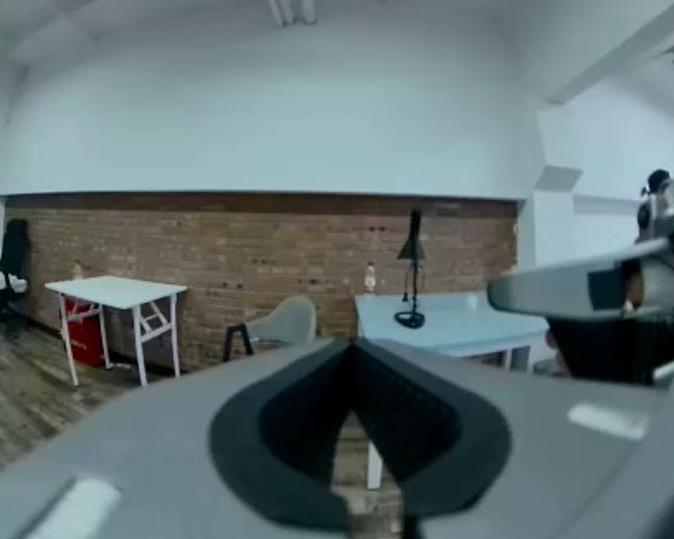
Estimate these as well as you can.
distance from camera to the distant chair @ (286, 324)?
The distant chair @ (286, 324) sits about 1431 millimetres away.
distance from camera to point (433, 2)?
Point (433, 2) sits about 1242 millimetres away.
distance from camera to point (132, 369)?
Point (132, 369) sits about 1707 millimetres away.
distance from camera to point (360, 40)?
Point (360, 40) sits about 1320 millimetres away.
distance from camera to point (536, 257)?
Point (536, 257) sits about 1469 millimetres away.
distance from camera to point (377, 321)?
Point (377, 321) sits about 1153 millimetres away.
